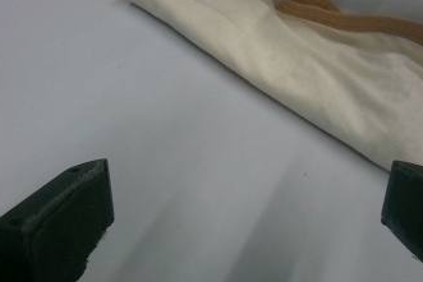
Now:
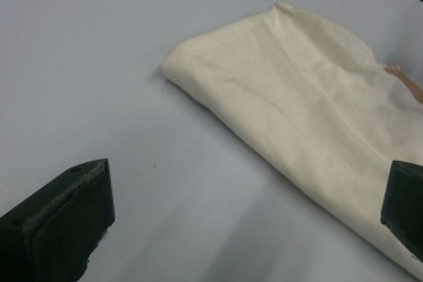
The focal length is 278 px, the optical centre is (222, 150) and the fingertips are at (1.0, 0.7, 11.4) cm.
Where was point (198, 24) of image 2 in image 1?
out of view
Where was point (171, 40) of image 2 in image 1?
out of view
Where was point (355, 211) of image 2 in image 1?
[292, 90]
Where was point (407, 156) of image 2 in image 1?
[337, 51]
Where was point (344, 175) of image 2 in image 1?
[286, 66]
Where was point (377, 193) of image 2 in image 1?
[313, 76]
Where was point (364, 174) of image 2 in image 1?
[303, 62]
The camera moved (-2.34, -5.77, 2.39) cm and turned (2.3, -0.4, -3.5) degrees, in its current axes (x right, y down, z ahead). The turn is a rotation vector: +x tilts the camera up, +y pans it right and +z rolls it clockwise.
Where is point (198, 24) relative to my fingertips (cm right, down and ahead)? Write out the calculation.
In image 1: out of view, so can't triangulate
Depth ≈ 22.6 cm
Right of the camera = (x - centre x) * depth / focal length = (198 - 222) * 22.6 / 278 = -2.0 cm
Down from the camera = (y - centre y) * depth / focal length = (24 - 150) * 22.6 / 278 = -10.2 cm
Offset = (right, down, depth) - fingertips = (-2.0, -10.2, 22.6) - (1.0, 0.7, 11.4) = (-3.0, -10.9, 11.2) cm
Between the fingers? no
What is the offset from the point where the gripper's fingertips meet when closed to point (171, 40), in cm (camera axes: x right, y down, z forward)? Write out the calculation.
In image 1: out of view, so can't triangulate
Depth ≈ 20.9 cm
Right of the camera = (x - centre x) * depth / focal length = (171 - 222) * 20.9 / 278 = -3.8 cm
Down from the camera = (y - centre y) * depth / focal length = (40 - 150) * 20.9 / 278 = -8.3 cm
Offset = (right, down, depth) - fingertips = (-3.8, -8.3, 20.9) - (1.0, 0.7, 11.4) = (-4.8, -9.0, 9.5) cm
Between the fingers? no
